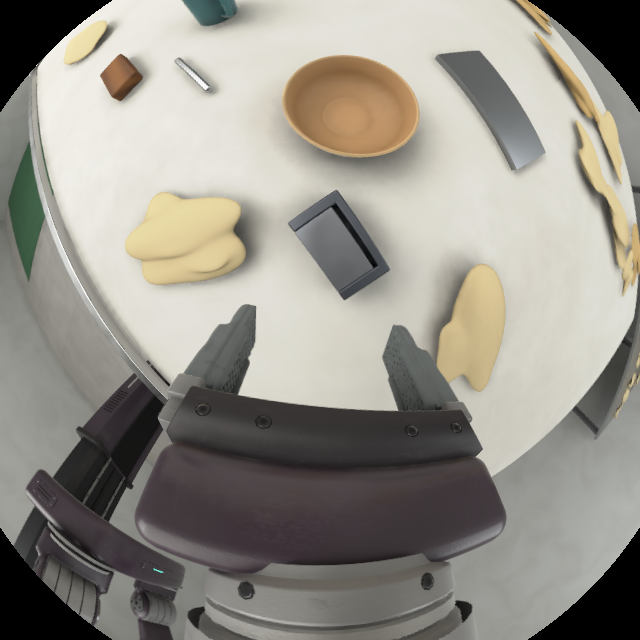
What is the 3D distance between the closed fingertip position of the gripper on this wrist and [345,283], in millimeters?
96

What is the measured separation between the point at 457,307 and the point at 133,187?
506mm

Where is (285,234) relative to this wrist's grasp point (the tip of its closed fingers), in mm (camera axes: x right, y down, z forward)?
(-44, -113, 112)

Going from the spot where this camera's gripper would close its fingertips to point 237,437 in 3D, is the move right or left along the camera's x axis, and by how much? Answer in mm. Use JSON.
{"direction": "left", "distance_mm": 23}

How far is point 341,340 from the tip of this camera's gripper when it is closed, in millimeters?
169

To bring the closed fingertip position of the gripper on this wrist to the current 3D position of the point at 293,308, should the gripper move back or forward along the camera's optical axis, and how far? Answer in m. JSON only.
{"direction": "forward", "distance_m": 0.148}

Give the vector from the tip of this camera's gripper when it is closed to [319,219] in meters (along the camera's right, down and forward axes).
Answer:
(-0.003, -0.107, 0.056)

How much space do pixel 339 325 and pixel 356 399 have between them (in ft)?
0.45

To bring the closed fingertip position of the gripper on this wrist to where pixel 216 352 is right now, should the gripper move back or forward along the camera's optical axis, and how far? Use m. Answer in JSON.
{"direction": "back", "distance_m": 0.060}

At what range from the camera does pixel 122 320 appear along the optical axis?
11.94 inches

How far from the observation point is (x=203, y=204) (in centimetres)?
21.6

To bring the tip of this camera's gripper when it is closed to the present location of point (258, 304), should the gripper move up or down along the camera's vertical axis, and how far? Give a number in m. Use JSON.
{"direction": "up", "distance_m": 0.030}

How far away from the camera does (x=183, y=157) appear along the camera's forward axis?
0.22 m

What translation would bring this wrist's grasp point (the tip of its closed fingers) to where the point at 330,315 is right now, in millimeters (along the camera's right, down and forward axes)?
(12, -15, 152)

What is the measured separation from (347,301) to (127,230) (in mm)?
357

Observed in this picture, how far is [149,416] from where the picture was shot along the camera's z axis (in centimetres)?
55.6

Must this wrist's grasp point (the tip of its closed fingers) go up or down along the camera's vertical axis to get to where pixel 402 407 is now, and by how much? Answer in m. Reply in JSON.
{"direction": "down", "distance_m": 0.038}

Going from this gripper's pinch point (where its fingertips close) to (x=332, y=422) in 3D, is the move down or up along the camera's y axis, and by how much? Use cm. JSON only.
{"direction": "down", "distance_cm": 2.0}

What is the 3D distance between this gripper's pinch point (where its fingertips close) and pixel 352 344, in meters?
0.18

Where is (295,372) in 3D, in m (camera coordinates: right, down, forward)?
(-0.037, 0.079, 0.338)
